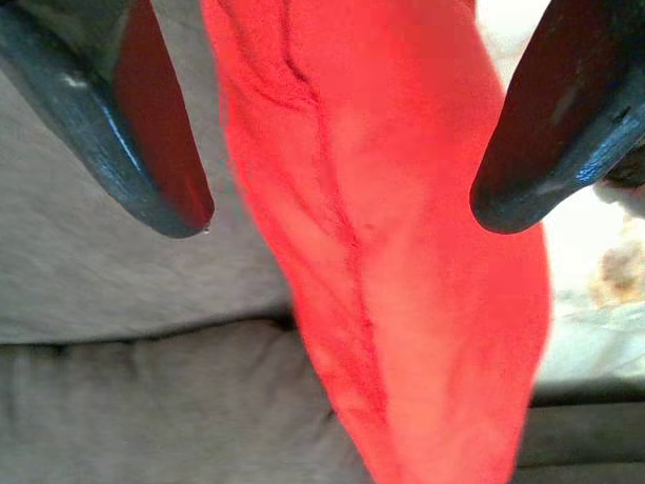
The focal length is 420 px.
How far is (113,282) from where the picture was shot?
27.4cm

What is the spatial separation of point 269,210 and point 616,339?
1024 millimetres

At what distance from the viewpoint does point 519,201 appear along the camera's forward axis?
0.271ft

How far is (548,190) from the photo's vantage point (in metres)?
0.075

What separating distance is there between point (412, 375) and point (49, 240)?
0.224m

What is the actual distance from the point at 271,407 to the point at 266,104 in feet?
0.662

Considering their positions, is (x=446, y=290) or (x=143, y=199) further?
(x=446, y=290)

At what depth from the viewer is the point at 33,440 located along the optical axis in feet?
0.921

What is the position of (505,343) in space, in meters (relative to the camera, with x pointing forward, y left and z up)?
(0.203, -0.090, -0.050)

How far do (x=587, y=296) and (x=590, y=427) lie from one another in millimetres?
301

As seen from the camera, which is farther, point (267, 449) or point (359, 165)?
point (267, 449)

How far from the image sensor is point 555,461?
863 mm

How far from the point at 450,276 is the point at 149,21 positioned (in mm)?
132

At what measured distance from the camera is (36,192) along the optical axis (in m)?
0.230

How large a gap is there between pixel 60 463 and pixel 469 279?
0.287 metres

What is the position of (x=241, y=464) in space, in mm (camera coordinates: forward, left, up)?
(254, 50, -137)

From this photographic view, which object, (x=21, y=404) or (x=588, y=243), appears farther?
(x=588, y=243)

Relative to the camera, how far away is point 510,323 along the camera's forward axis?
0.659 ft

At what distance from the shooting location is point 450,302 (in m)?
0.168

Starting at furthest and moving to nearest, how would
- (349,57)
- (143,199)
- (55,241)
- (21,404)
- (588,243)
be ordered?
(588,243) > (21,404) > (55,241) > (349,57) > (143,199)

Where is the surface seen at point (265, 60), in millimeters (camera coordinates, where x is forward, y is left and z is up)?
(118, 16, 52)

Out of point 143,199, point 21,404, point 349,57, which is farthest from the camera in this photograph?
point 21,404

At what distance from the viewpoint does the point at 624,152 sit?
2.54 inches
